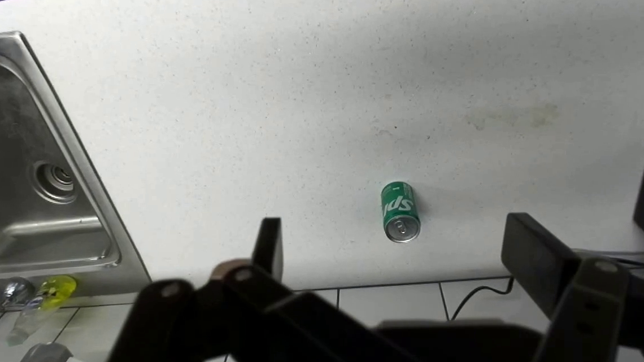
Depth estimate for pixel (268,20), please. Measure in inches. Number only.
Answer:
23
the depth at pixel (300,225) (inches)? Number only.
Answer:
31
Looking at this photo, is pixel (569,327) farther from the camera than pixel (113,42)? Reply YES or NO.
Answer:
NO
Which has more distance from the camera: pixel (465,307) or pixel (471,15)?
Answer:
pixel (465,307)
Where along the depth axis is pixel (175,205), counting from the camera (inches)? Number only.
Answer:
31
